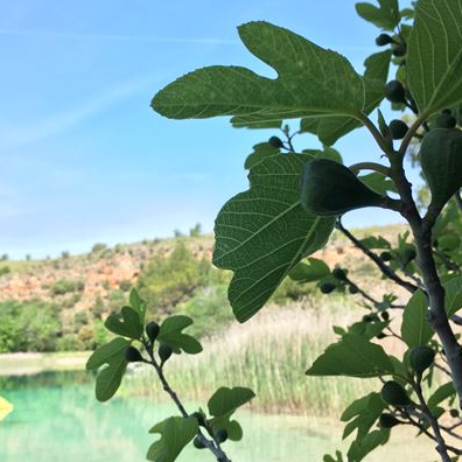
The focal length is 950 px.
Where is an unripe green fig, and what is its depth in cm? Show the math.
Position in the image: (334, 189)
Edges: (301, 181), (384, 202)
Size in the image = sqrt((384 - 301)**2 + (202 - 181)**2) = 86 px
Real size ~ 4.2 cm
Distance = focal length * real size / size in the image = 950 * 4.2 / 86 = 46.4 cm
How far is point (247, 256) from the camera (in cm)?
52.4
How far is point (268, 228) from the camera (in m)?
0.52
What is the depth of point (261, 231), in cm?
52.2
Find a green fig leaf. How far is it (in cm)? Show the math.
Position in the image: (261, 93)
Edges: (154, 98), (357, 75)
Size in the image = sqrt((357 - 154)**2 + (98 - 75)**2) = 204 px
Real size ~ 10.5 cm
Distance = focal length * real size / size in the image = 950 * 10.5 / 204 = 48.9 cm
